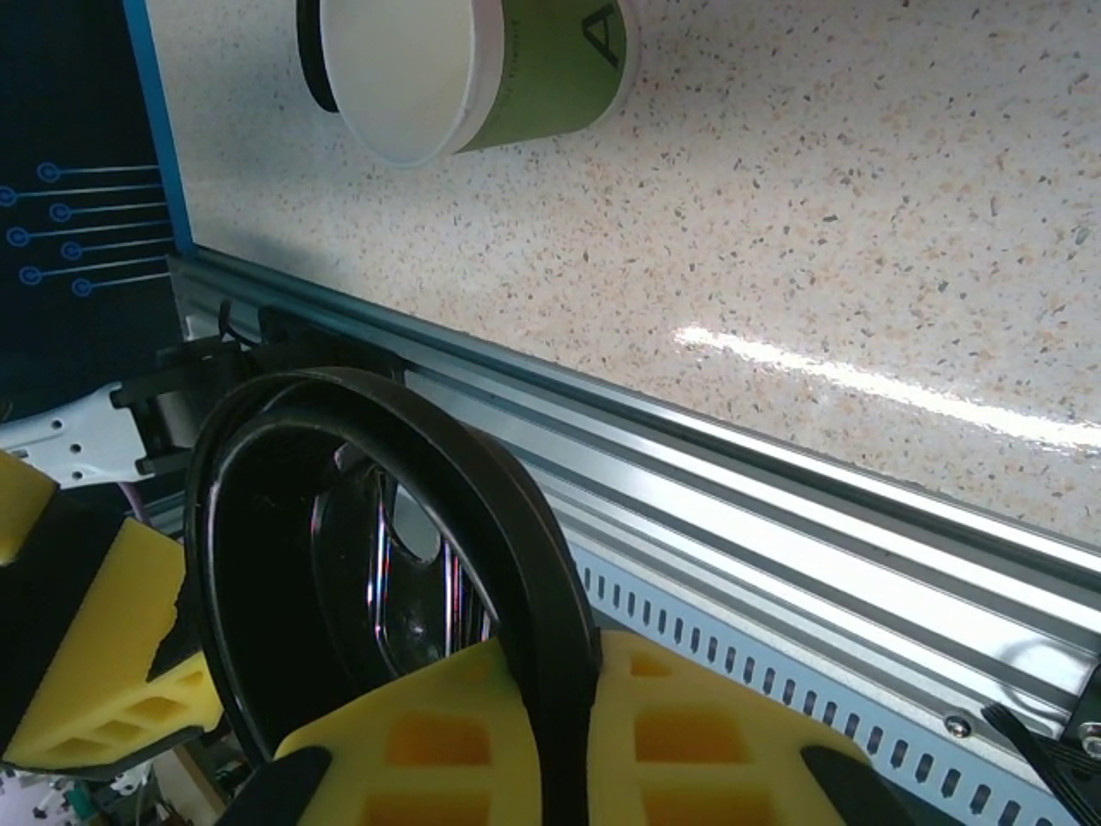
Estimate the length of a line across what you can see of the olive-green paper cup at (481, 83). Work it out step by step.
Actual size ≈ 12.5 cm
Edge pixels: (331, 83), (632, 83)
Size in pixels = 632 - 331 = 301 px
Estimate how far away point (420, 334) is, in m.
0.462
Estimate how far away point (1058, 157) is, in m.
0.208
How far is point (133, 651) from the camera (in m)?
0.158
